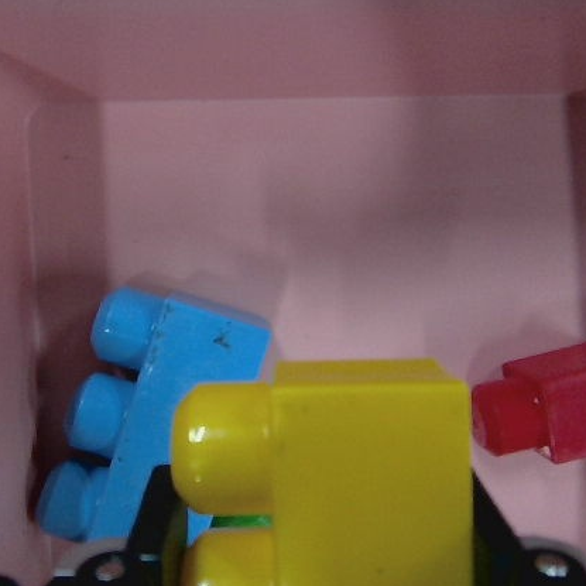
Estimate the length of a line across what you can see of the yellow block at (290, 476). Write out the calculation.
Physical span: about 6.1 cm
Edges: (174, 476), (469, 476)
Apparent span = 469 - 174 = 295 px
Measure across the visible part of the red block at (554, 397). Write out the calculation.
Physical span: about 4.0 cm
Edges: (544, 353), (570, 460)
Apparent span = sqrt((570 - 544)^2 + (460 - 353)^2) = 110 px
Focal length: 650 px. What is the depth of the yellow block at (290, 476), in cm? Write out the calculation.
Depth = focal length * physical span / apparent span = 650 * 6.1 / 295 = 13.4 cm
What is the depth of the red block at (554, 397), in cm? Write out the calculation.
Depth = focal length * physical span / apparent span = 650 * 4.0 / 110 = 23.6 cm
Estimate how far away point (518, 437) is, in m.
0.227
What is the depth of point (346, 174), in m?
0.244
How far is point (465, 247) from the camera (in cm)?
24.9
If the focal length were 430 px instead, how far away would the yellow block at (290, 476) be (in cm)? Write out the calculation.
Depth = focal length * physical span / apparent span = 430 * 6.1 / 295 = 8.9 cm
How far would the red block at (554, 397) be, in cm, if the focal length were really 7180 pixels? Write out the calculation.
Depth = focal length * physical span / apparent span = 7180 * 4.0 / 110 = 261.1 cm
